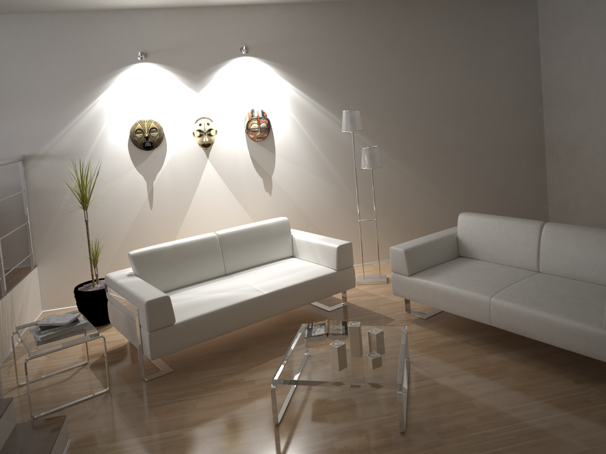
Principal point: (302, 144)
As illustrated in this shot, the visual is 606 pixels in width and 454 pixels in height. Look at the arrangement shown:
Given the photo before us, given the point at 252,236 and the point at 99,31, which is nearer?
the point at 252,236

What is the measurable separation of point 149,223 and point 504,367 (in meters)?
3.39

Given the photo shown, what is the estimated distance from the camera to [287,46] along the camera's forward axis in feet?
17.4

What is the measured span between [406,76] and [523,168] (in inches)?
69.2

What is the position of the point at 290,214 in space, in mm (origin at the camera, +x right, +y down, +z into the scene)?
(-126, 735, 5379)

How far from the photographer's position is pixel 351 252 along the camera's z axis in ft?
14.1

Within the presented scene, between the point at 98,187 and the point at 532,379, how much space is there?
395cm

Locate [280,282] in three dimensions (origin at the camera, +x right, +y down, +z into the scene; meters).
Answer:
(-0.17, 1.07, 3.98)

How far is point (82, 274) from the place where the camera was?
4983 mm

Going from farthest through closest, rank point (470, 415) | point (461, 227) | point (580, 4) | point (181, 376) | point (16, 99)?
point (580, 4), point (16, 99), point (461, 227), point (181, 376), point (470, 415)

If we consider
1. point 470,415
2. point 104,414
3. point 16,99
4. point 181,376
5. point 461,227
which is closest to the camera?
point 470,415

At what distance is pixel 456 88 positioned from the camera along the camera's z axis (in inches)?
224

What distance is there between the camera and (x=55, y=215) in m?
4.91

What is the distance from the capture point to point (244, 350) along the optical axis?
3749 millimetres

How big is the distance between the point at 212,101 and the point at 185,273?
5.93 ft

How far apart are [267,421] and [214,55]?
3.40m

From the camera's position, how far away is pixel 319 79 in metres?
5.38

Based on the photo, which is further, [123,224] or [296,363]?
[123,224]

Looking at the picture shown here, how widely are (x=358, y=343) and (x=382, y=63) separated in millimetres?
3266

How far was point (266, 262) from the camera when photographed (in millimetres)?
4514

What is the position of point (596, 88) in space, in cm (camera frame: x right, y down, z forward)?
(290, -55, 513)

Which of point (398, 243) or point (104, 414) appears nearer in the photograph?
point (104, 414)

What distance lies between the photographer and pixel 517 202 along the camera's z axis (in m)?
5.91
